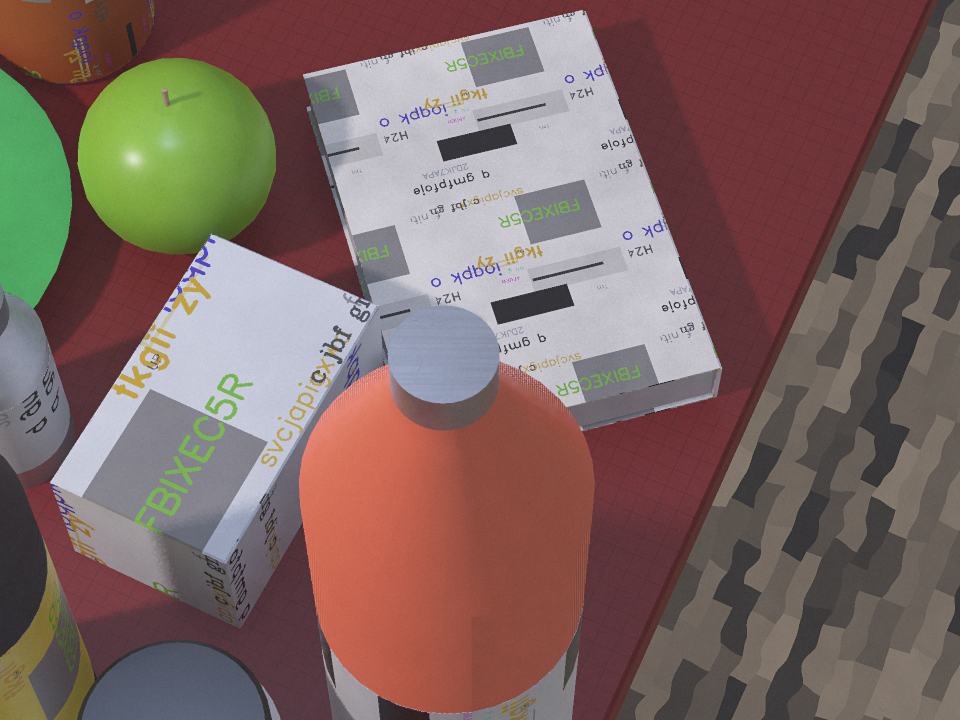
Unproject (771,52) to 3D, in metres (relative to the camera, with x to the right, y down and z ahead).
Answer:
(0.131, -0.139, 1.062)

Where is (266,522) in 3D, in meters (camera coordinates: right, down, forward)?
(-0.082, 0.062, 0.899)

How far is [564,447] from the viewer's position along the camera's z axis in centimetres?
68.6

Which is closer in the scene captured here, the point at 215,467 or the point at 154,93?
the point at 215,467

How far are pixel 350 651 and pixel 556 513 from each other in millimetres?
95

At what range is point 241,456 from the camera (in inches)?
35.10

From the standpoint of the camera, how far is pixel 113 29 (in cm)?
102.8

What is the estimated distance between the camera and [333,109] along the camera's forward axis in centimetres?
101.5

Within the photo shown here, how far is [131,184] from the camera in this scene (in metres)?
0.95

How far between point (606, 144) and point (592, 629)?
0.21m

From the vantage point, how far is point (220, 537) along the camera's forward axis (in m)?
0.88

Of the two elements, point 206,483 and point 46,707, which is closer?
point 46,707

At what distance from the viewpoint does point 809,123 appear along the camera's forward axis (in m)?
1.04

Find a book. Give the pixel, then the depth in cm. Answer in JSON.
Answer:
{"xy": [516, 213], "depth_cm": 99.0}

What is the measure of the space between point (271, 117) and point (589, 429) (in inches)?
8.17

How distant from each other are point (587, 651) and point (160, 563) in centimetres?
17.0

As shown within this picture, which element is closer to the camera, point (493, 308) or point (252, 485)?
point (252, 485)

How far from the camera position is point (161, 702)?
76.8cm
